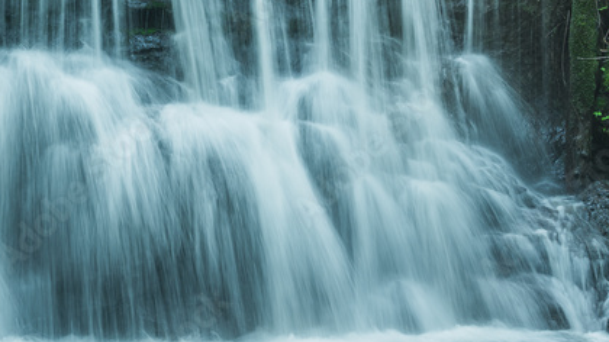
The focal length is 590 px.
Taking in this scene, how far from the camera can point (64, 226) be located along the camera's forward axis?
453 centimetres

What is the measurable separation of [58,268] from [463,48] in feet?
16.8

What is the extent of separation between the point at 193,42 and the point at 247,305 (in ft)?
10.1

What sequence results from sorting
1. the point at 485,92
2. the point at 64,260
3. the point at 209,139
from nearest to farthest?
the point at 64,260, the point at 209,139, the point at 485,92

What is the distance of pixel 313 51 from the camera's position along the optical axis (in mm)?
6892

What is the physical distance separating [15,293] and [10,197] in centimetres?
88

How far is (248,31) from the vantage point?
666 cm

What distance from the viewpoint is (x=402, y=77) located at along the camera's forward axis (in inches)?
272

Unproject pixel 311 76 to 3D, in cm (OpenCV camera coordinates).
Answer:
(3, -111, 675)

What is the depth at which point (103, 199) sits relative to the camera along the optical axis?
470 cm

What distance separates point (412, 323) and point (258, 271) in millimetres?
1241

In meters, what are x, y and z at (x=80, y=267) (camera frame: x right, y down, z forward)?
(-1.75, 0.74, 4.41)

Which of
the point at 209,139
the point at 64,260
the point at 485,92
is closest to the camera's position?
the point at 64,260

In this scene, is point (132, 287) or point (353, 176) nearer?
point (132, 287)

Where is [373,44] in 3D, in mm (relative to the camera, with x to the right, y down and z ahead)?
(753, -1513, 6972)

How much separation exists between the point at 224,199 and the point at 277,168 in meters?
0.68

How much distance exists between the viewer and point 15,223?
14.8 feet

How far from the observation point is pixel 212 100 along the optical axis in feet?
20.5

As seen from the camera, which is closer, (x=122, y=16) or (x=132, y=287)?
(x=132, y=287)

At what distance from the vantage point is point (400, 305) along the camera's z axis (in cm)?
499

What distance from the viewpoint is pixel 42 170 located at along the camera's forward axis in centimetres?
477

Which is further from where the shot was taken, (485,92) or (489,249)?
(485,92)

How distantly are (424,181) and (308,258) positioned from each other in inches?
60.1
